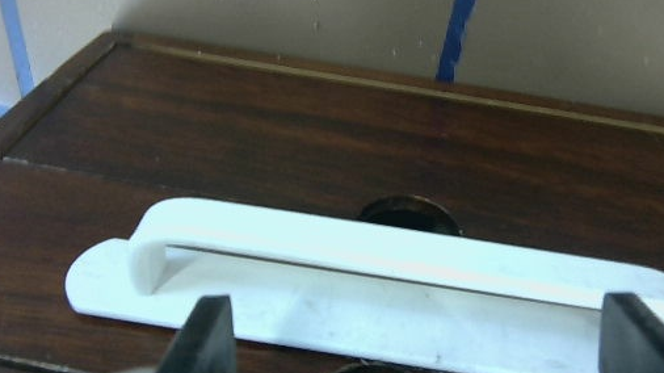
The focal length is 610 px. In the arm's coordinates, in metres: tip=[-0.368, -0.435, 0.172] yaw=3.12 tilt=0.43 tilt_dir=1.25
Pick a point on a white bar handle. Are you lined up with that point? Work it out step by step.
White bar handle: pixel (402, 259)
Spot straight below the gripper: (421, 256)
Gap right in the image ≈ -0.006 m
Gap up in the image ≈ -0.001 m
Image right, in the arm's axes = (cos(yaw), sin(yaw)) = (cos(3.12), sin(3.12)) = (-1.000, 0.022)
Image up, in the arm's axes = (-sin(yaw), cos(yaw)) = (-0.022, -1.000)
Move = gap right * image right + gap up * image up = -0.006 * (-1.000, 0.022) + (-0.001) * (-0.022, -1.000) = (0.006, 0.001) m
Target = tip + move = (-0.368, -0.435) + (0.006, 0.001) = (-0.362, -0.434) m
Length of the move = sqrt(0.006^2 + 0.001^2) = 0.006 m
Lined up (within 0.02 m)? 0.006 < 0.02, so yes
